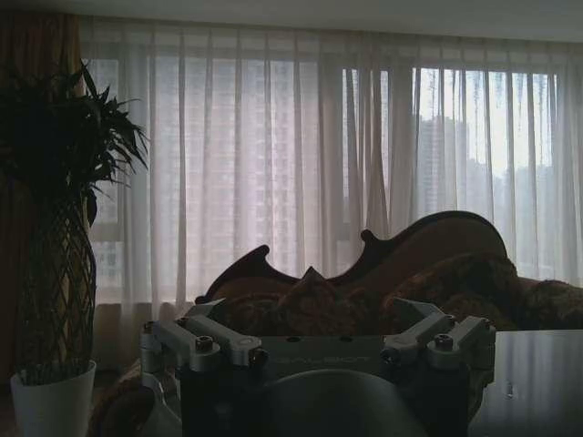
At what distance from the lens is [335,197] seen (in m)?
2.455

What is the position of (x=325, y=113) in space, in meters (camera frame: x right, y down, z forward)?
(0.237, -0.746, 2.450)

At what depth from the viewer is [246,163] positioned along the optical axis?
7.856 ft

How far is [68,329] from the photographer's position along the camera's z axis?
148.3 centimetres

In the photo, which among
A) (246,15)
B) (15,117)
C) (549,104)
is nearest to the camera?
(15,117)

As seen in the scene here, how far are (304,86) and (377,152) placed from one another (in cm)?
67.6

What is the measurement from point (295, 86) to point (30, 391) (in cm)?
217.8

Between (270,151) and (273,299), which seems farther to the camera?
(270,151)

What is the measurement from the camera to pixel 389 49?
8.258 ft

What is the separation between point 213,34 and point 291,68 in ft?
1.836

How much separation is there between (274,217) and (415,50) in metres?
1.564

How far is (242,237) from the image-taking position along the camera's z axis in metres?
2.391

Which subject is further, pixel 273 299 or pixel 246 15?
pixel 246 15

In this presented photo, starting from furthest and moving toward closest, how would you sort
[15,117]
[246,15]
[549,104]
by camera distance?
[549,104]
[246,15]
[15,117]

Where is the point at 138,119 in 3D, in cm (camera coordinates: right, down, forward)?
(-98.6, -66.4, 231.1)

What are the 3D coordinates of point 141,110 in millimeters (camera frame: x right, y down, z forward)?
(-976, -729, 2330)

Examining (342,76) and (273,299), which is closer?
(273,299)

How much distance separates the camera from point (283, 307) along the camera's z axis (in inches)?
59.14

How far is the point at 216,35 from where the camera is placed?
2.375m

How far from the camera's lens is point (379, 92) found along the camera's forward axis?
2.497 m

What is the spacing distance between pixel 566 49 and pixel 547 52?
0.154 m

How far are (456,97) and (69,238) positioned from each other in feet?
8.490

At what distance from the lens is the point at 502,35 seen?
7.721 ft
